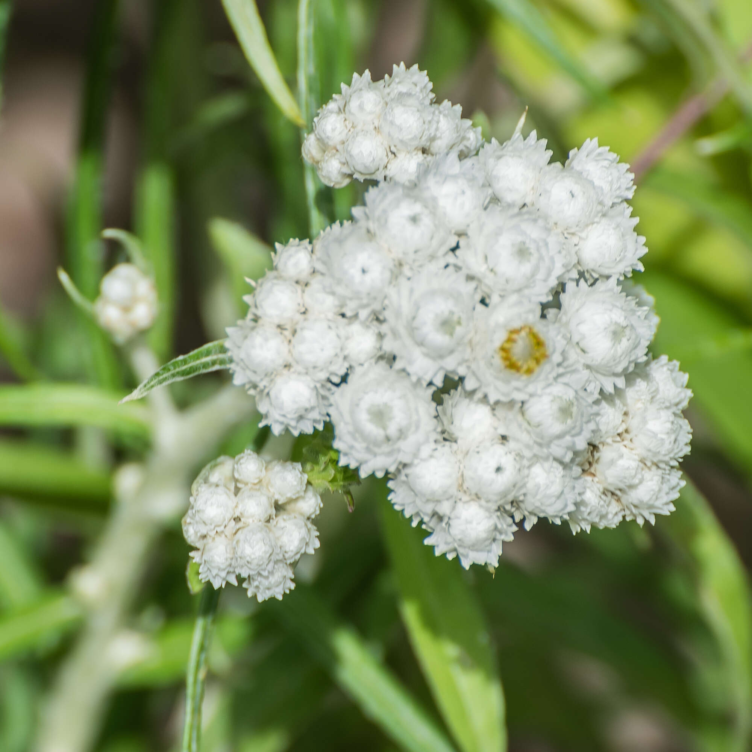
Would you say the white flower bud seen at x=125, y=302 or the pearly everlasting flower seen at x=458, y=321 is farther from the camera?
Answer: the white flower bud
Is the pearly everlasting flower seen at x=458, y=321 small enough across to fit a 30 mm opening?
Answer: no
